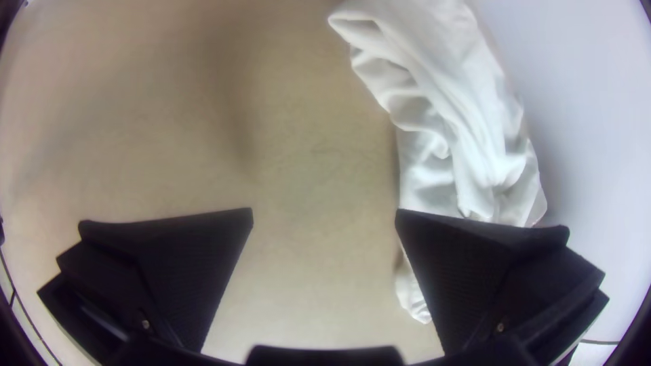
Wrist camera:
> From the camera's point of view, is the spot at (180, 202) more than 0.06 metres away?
Yep.
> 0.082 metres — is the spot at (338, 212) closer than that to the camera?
Nope.
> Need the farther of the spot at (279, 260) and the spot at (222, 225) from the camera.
The spot at (279, 260).
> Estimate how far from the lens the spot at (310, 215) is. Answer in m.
0.143 metres.
